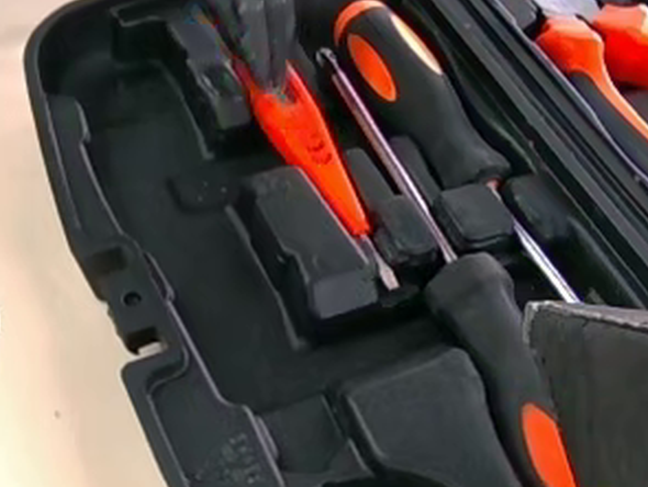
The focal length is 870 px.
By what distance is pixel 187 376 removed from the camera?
0.676 feet

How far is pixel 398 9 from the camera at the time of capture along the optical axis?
1.008 ft

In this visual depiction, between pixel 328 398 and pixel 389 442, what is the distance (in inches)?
0.80

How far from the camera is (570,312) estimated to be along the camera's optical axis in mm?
99

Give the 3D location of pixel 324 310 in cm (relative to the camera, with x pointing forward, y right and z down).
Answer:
(22.7, 0.0, 1.7)

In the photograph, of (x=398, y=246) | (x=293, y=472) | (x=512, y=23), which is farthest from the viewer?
(x=512, y=23)

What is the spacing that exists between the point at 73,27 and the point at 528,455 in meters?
0.188

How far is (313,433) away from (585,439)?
4.67 inches

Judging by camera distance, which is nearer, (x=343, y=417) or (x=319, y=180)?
(x=343, y=417)

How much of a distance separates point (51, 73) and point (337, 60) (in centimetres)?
9.2

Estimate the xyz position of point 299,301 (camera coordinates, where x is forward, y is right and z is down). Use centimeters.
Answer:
(23.2, -0.6, 1.6)

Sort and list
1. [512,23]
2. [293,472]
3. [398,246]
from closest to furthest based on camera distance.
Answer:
[293,472]
[398,246]
[512,23]

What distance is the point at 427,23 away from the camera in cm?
29.9

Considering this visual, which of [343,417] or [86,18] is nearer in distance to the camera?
[343,417]

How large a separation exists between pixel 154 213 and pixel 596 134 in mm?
129

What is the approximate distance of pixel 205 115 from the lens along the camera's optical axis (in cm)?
27.2

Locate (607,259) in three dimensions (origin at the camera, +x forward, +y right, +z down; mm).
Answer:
(246, 75, 5)

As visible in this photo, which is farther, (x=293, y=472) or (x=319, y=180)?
(x=319, y=180)

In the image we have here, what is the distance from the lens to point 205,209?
258 mm

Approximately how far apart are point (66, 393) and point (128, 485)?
30 millimetres

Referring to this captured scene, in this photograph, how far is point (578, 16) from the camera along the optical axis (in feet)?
1.010

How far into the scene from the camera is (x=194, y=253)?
0.246m

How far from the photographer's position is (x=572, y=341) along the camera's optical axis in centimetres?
9.8
